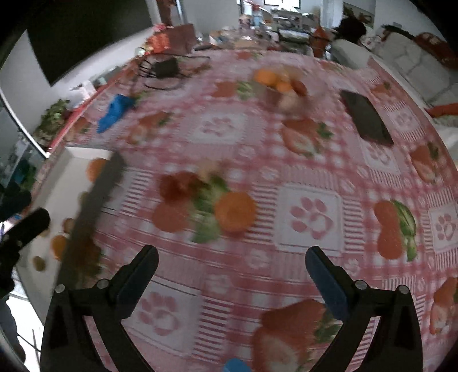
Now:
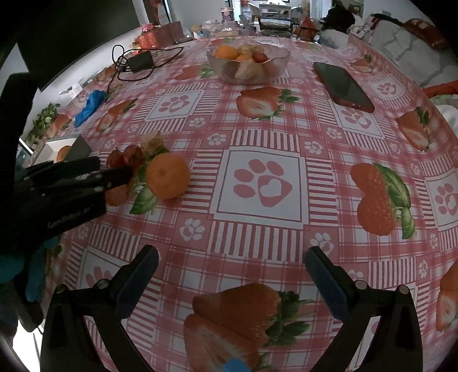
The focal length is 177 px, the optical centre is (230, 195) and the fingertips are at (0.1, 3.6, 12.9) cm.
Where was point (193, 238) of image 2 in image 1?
[259, 266]
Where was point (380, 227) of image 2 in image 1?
[392, 252]
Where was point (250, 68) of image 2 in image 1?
[293, 100]
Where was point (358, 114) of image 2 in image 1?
[380, 150]
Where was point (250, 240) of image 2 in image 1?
[305, 267]
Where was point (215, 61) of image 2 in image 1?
[257, 86]
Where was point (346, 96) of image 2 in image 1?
[371, 131]
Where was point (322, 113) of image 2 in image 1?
[352, 150]
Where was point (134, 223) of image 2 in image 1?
[197, 251]
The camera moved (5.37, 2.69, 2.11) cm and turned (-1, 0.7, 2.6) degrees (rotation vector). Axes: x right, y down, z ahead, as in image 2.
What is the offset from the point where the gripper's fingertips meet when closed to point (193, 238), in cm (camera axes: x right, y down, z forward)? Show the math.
Same point in image 1: (259, 266)
Lens distortion: small
Without the rotation = (259, 266) rotated by (1, -0.7, -2.6) degrees = (260, 261)
Parallax in x = 260 − 193 = 67 px
Pixels from centre = 260 − 230 = 30 px
Depth = (focal length × move right − pixels from centre × move ahead) ÷ parallax = (177 × 5.37 − 30 × 2.11) ÷ 67 = (950.49 − 63.3) ÷ 67 = 887.19 ÷ 67 = 13.2 cm
Right of the camera ≈ -2.9 cm
Down from the camera ≈ 3.3 cm
Offset = (right, down, depth) − fingertips = (-2.9, 3.3, 13.2) − (0.1, 3.6, 12.9) = (-3.0, -0.3, 0.3) cm
Would closing now pinch that exact spot? maybe
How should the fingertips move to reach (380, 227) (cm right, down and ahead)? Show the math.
Same point in image 1: (392, 252)
Lens distortion: too large to triangulate
Depth by eye ≈ 11.0 cm
Right of the camera ≈ 13.0 cm
Down from the camera ≈ 2.7 cm
Offset = (right, down, depth) − fingertips = (13.0, 2.7, 11.0) − (0.1, 3.6, 12.9) = (12.9, -0.9, -1.9) cm
Would closing now pinch that exact spot? no
